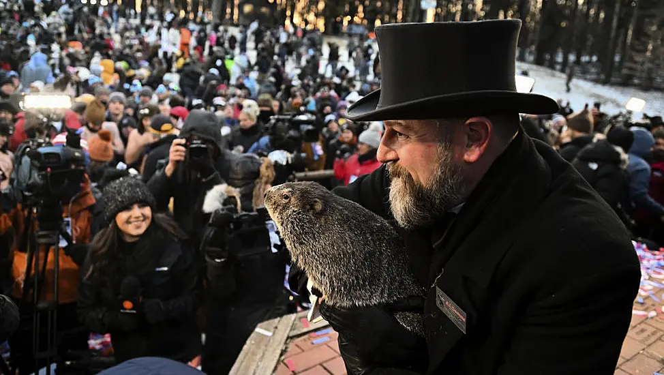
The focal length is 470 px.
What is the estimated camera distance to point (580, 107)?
23312mm

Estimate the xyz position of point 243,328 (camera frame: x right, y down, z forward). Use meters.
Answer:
(-0.72, 1.14, 3.79)

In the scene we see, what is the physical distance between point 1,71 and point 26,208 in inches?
324

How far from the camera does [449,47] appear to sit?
141 centimetres

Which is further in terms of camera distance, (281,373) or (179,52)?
(179,52)

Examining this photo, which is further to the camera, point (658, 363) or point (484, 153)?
point (658, 363)

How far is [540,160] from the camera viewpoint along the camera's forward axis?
149 centimetres

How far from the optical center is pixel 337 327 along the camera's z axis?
5.47 feet

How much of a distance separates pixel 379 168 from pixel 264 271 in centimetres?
202

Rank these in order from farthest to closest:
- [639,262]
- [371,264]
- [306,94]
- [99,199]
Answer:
[306,94]
[99,199]
[371,264]
[639,262]

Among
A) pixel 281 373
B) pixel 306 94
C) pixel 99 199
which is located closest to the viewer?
pixel 281 373

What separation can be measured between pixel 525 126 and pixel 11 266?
492 centimetres

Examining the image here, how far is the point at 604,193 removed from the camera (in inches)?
197

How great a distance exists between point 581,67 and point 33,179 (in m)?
29.1

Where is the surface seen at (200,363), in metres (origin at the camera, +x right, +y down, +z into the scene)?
(-1.06, 1.42, 3.79)

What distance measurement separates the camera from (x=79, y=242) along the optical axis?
425cm

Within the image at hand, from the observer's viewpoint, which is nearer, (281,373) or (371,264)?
(371,264)

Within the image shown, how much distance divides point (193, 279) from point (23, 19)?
21.2 metres

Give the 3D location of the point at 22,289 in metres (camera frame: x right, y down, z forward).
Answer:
(-2.34, 0.77, 3.54)

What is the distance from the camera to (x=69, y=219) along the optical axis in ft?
13.3

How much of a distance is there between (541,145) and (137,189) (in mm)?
2791

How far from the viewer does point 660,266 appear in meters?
4.64

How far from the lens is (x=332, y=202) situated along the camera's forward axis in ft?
5.84
